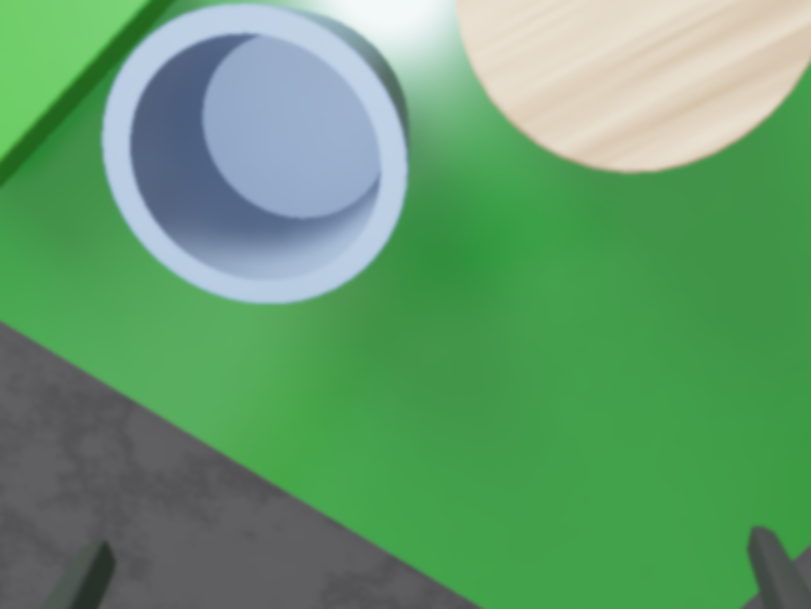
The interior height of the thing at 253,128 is 3cm.
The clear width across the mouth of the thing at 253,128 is 4cm.
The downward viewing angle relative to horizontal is 68 deg.
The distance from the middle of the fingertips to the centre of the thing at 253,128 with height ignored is 6cm.
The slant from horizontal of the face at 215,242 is 88 deg.
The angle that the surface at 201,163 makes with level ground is 86 deg.
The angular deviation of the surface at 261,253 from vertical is 2 deg.
